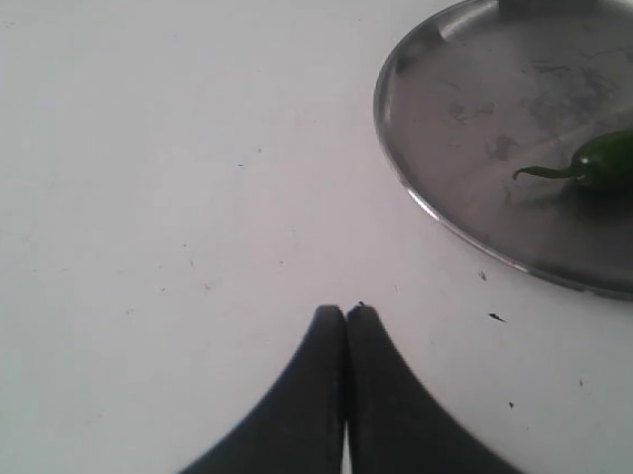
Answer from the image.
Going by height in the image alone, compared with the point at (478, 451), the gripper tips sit higher.
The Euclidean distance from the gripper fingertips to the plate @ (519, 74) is 27.8 centimetres.
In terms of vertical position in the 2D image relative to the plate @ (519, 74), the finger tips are further down.
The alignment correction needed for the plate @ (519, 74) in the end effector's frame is 11.3 centimetres to the right and 2.4 centimetres up.
